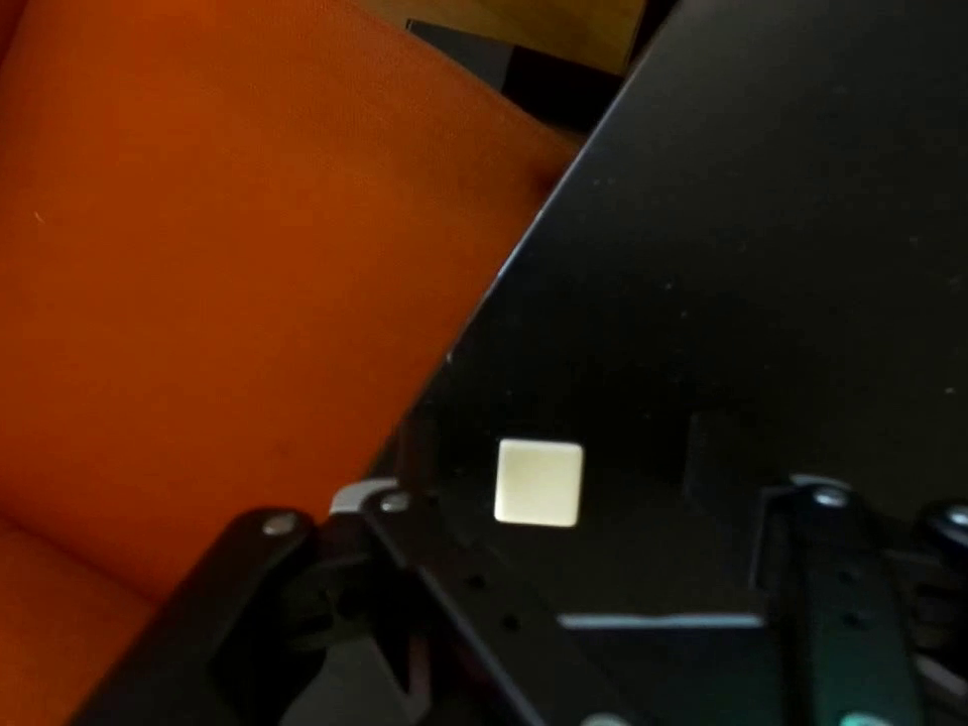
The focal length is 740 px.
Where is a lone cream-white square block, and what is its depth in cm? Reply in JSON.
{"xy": [539, 483], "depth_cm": 17.4}
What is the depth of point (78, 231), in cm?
61.4
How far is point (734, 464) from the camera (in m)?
0.141
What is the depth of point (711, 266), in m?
0.165
